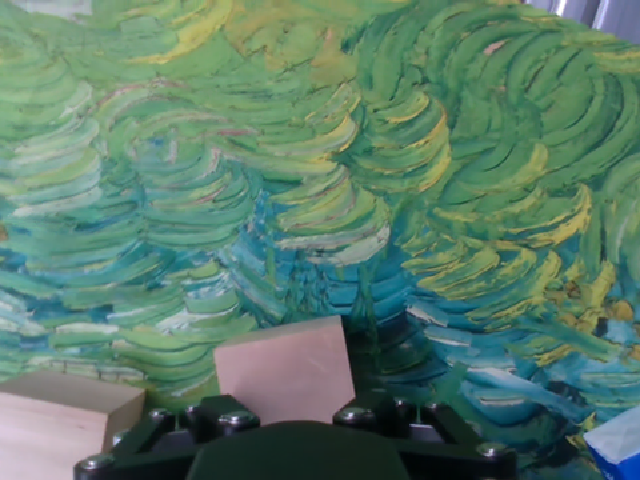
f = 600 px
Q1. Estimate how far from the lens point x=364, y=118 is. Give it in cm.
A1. That's 32.9 centimeters.

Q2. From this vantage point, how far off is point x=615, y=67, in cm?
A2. Estimated at 32.8 centimeters.

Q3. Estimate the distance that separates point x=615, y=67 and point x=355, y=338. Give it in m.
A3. roughly 0.202 meters

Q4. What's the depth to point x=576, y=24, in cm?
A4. It's 33.0 centimeters away.

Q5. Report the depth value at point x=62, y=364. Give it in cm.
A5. Somewhere near 32.4 centimeters.

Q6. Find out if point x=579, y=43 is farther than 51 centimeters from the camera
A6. no

